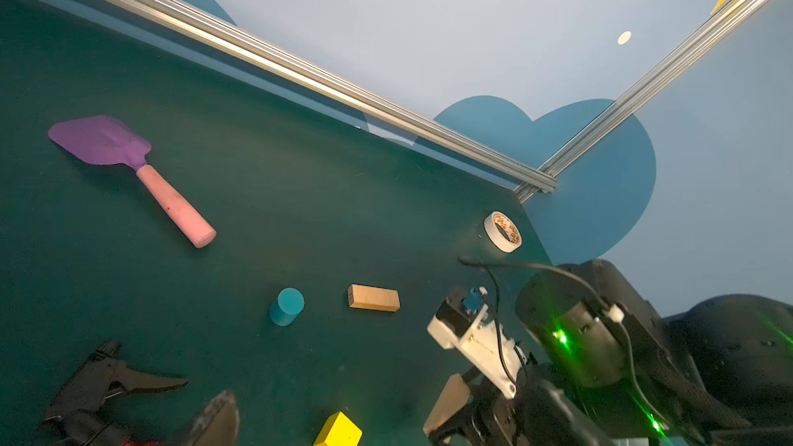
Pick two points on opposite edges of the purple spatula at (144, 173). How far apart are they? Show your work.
Physical span ~ 17.1 cm
Edge pixels: (72, 120), (201, 215)
Span in the image = sqrt((201 - 72)**2 + (215 - 120)**2) = 160 px
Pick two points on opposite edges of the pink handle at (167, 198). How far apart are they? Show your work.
Physical span ~ 10.3 cm
Edge pixels: (139, 169), (209, 242)
Span in the image = sqrt((209 - 139)**2 + (242 - 169)**2) = 101 px
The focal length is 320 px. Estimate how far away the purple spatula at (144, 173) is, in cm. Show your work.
Distance = focal length * physical span / span in the image = 320 * 17.1 / 160 = 34.2 cm
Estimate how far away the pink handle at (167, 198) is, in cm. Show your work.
Distance = focal length * physical span / span in the image = 320 * 10.3 / 101 = 32.6 cm
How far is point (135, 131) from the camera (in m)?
0.395
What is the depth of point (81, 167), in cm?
33.9
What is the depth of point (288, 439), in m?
0.307
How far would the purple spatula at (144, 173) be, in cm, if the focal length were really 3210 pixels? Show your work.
Distance = focal length * physical span / span in the image = 3210 * 17.1 / 160 = 343.1 cm
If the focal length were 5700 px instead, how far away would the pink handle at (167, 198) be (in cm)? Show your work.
Distance = focal length * physical span / span in the image = 5700 * 10.3 / 101 = 581.3 cm
